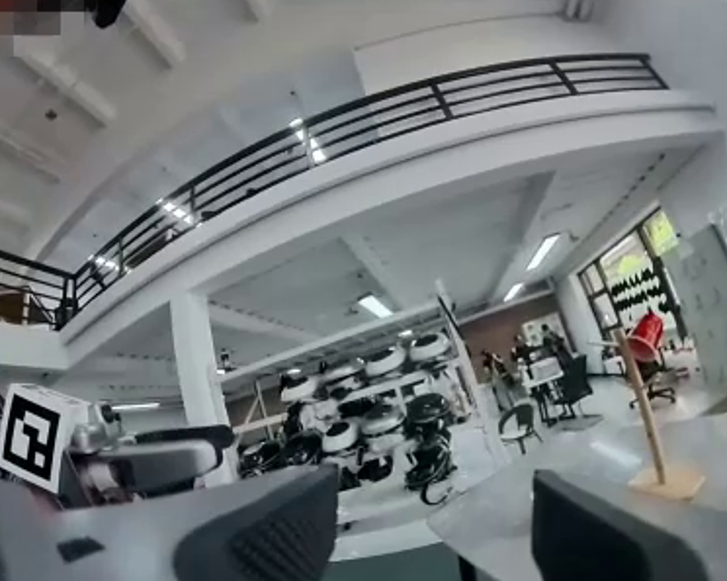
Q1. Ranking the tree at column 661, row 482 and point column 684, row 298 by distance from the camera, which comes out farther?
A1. point column 684, row 298

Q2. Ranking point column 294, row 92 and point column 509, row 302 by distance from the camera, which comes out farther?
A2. point column 509, row 302

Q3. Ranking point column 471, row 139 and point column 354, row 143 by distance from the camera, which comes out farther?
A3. point column 354, row 143

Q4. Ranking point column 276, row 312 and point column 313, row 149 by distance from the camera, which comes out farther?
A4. point column 276, row 312

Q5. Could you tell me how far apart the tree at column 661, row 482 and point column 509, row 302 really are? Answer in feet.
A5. about 17.0 feet

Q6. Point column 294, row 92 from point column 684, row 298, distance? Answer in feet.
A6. about 18.5 feet

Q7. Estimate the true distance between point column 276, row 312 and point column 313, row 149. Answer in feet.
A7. about 7.7 feet

